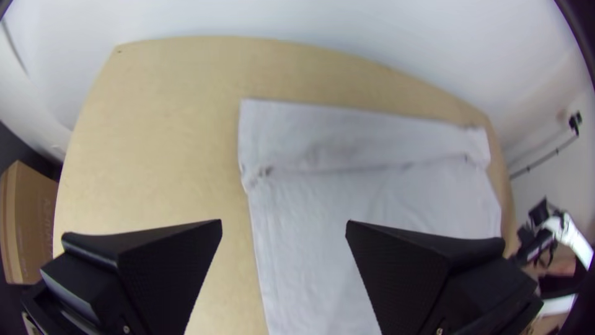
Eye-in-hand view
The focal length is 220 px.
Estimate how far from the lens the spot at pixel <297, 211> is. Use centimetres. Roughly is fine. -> 26
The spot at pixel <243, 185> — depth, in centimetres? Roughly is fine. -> 25
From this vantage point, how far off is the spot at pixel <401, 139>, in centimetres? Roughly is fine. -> 35
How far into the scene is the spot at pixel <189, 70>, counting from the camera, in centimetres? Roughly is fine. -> 30
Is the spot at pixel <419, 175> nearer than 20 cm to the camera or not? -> no
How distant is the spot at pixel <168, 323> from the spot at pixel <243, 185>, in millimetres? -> 205
